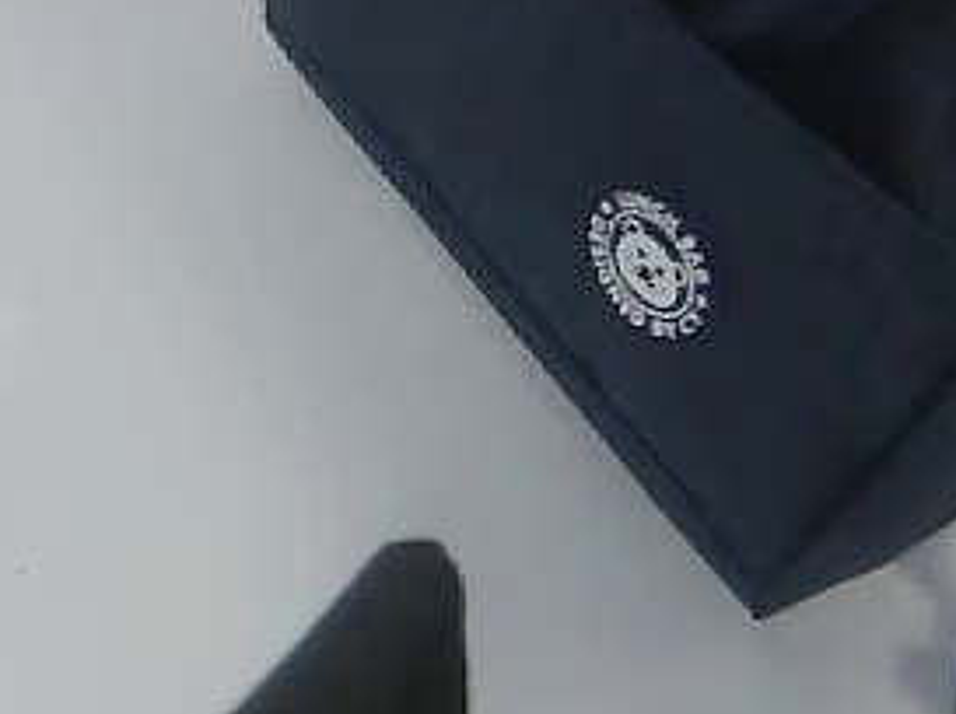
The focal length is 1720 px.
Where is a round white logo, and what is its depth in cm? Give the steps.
Position in the image: (653, 267)
Edge pixels: (604, 204), (698, 330)
Span in pixels = √((698 - 604)² + (330 - 204)²) = 157 px
Real span ≈ 3.4 cm
Distance = focal length · real span / span in pixels = 1720 · 3.4 / 157 = 37.2 cm
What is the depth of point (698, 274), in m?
0.353
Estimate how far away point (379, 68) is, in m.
0.417
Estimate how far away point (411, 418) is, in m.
0.406
